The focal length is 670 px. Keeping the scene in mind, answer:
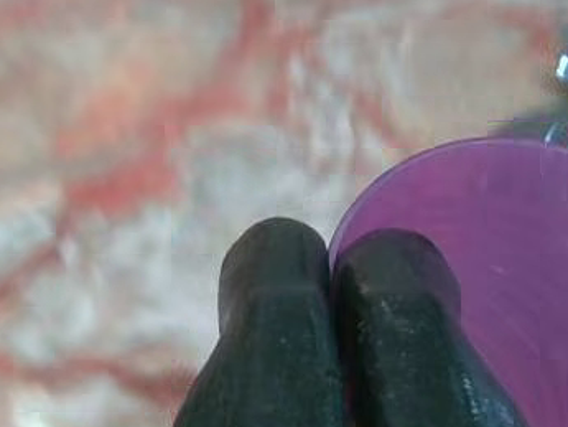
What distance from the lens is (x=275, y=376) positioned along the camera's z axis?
0.203ft

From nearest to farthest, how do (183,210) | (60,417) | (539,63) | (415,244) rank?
(415,244), (60,417), (183,210), (539,63)

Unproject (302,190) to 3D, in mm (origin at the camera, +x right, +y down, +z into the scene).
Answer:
(9, -11, 334)

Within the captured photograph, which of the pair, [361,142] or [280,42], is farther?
[280,42]

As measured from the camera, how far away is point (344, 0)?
1.694 feet

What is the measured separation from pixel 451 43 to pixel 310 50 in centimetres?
9.6

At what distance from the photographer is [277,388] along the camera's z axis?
6.1 centimetres

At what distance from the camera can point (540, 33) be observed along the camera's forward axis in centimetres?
46.0

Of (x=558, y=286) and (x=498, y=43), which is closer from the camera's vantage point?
(x=558, y=286)

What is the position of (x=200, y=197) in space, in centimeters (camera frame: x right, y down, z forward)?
(-4.2, -0.8, 33.4)

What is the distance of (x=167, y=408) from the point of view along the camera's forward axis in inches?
9.48

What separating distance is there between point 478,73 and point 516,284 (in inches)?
12.71

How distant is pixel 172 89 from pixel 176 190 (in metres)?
0.10

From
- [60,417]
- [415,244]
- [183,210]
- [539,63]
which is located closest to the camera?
[415,244]

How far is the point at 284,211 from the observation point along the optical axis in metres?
0.32

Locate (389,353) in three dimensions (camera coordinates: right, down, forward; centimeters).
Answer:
(1.1, 1.4, 6.8)

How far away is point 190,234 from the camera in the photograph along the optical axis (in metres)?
0.31

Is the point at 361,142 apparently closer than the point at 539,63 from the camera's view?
Yes

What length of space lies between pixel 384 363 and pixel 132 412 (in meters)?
0.19

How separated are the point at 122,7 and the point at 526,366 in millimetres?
477

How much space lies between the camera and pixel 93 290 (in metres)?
0.29

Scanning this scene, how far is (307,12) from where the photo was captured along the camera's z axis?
19.80 inches

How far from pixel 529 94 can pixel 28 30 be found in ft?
1.18
